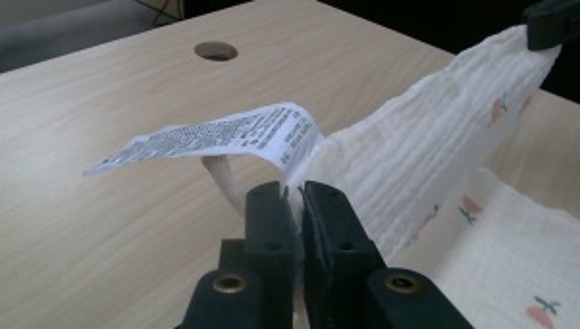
| camera-to-surface at x=83, y=70 distance | 39.5cm |
| camera-to-surface at x=263, y=208 distance | 9.1cm |
| camera-to-surface at x=552, y=201 distance | 36.7cm |
